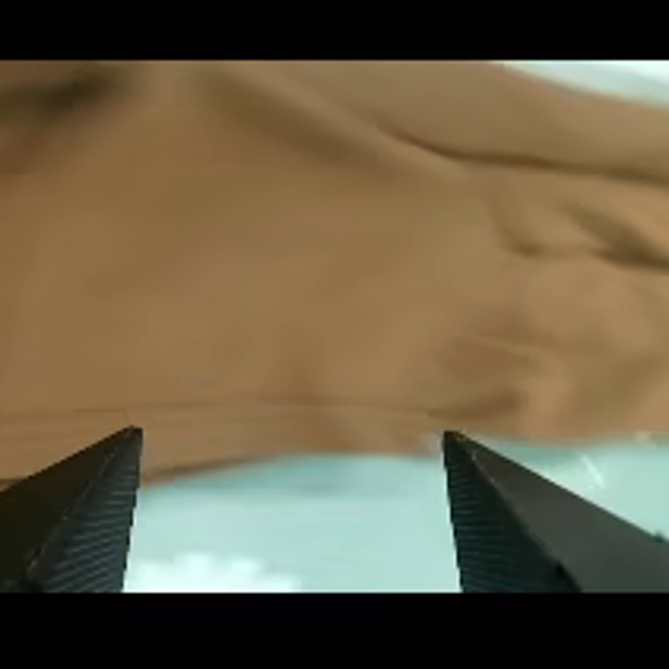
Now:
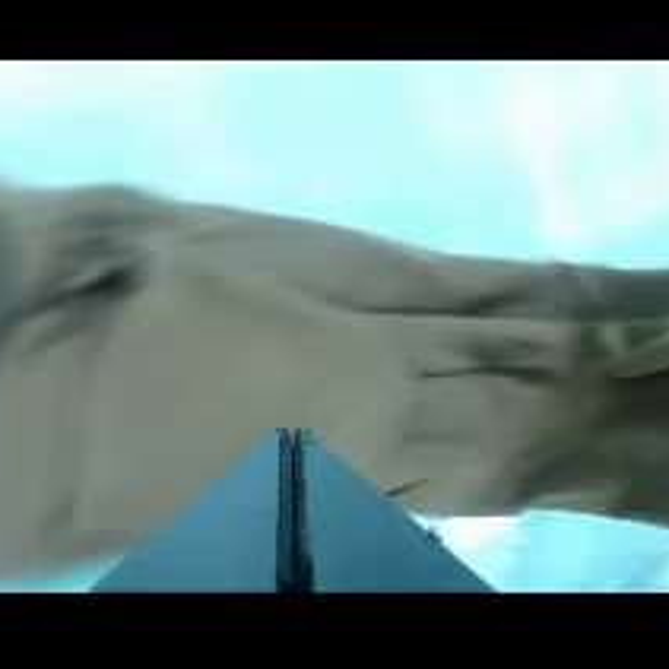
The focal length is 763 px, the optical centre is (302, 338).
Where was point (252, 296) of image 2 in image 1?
[653, 303]
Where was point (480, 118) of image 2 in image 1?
out of view
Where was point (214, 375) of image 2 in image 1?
[594, 362]
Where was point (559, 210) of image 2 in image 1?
out of view
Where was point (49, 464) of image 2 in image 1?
[442, 370]
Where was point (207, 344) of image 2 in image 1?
[603, 328]
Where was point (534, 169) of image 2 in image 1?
out of view
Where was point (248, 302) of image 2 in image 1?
[648, 308]
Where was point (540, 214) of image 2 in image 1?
out of view
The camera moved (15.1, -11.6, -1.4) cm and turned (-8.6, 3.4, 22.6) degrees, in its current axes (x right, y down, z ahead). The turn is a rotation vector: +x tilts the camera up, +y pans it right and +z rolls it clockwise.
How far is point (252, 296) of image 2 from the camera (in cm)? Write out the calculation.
In image 1: (653, 303)
Lens distortion: small
Corrected for the turn = (653, 303) rotated by (8.6, -3.4, -22.6) degrees = (548, 66)
Parallax in x = 548 - 252 = 296 px
Pixels from centre = 548 - 302 = 246 px
Depth = (focal length * move right - pixels from centre * move ahead) / parallax = (763 * 15.1 - 246 * (-1.4)) / 296 = (11521.3 - (-344.4)) / 296 = 11865.7 / 296 = 40.1 cm
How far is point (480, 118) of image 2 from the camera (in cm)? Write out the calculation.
In image 1: out of view, so can't triangulate
Depth by eye ~ 47.3 cm
